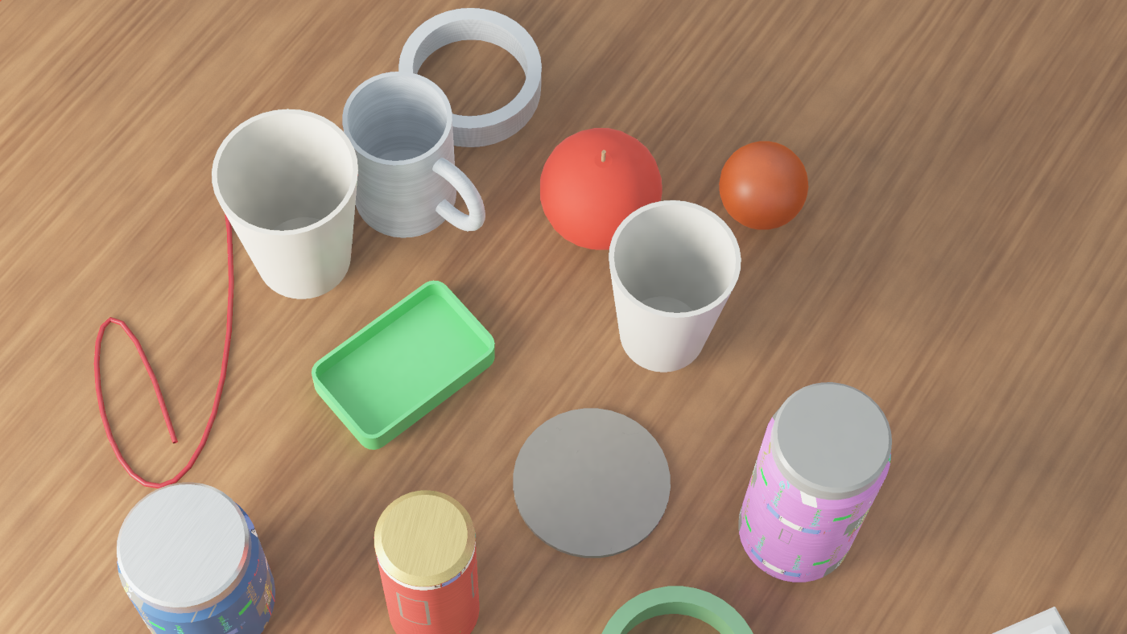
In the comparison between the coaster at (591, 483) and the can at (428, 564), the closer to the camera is the can.
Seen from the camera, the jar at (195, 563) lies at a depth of 99.5 centimeters.
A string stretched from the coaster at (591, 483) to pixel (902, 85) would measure 35.9 centimeters.
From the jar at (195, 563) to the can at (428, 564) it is 13.0 centimeters.
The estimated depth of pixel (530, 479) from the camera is 112.7 centimeters.
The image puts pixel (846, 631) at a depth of 109.4 centimeters.
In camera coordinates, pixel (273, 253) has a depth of 110.7 centimeters.
